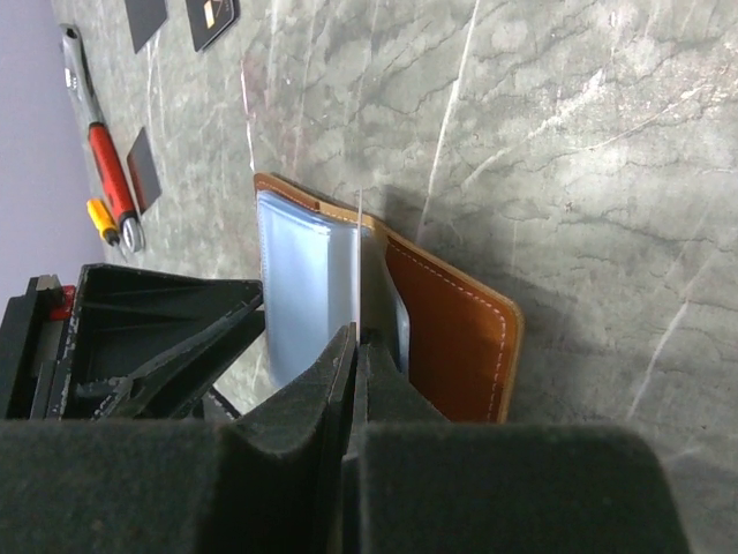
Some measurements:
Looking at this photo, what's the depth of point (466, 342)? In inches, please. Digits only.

5.5

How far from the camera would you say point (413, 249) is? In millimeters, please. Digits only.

155

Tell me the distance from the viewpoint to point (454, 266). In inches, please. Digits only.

5.9

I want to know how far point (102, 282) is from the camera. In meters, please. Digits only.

0.228

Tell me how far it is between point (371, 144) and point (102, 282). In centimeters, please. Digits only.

14.4

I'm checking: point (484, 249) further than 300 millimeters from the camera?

No

